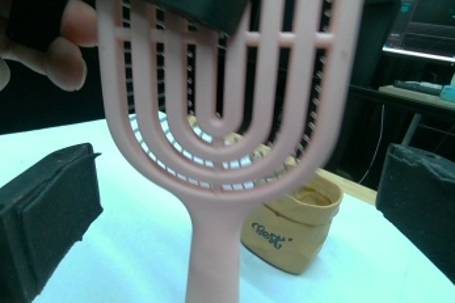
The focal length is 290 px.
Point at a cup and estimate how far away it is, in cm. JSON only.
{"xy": [293, 227], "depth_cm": 23.9}
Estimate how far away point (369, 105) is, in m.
1.553
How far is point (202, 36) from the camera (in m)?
0.068
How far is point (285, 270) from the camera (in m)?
0.258
